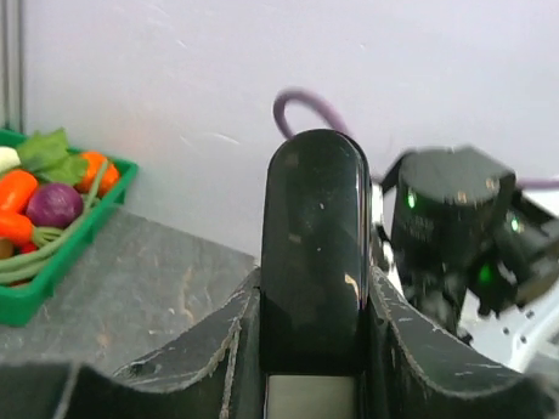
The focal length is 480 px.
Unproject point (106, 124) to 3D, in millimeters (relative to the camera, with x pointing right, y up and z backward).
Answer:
(-290, 143, -832)

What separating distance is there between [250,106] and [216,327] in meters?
0.69

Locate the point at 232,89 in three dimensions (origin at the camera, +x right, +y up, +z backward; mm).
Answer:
(-71, 187, -753)

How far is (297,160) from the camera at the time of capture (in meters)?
0.12

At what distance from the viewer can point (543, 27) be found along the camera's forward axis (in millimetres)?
614

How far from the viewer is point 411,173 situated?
10.33 inches

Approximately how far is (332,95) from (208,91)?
0.644ft

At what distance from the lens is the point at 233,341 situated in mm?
92

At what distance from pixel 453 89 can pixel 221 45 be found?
1.150ft

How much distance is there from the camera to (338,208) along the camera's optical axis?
11.7 centimetres

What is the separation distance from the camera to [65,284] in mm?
648

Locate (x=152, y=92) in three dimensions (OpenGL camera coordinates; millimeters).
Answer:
(-202, 187, -788)

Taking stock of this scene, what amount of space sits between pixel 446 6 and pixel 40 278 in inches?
24.21

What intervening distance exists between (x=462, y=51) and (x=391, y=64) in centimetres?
9.9

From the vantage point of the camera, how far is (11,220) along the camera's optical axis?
2.040 feet

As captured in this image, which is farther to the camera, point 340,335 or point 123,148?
point 123,148

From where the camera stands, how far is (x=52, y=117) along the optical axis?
0.85 m

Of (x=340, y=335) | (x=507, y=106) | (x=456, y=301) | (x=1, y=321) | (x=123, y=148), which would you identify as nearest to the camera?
(x=340, y=335)

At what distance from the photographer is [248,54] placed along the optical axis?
2.377ft

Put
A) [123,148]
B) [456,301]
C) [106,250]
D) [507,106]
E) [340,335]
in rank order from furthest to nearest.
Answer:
1. [123,148]
2. [106,250]
3. [507,106]
4. [456,301]
5. [340,335]

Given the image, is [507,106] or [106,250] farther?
[106,250]

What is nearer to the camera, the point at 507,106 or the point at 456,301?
the point at 456,301

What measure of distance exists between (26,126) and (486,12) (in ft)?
2.53
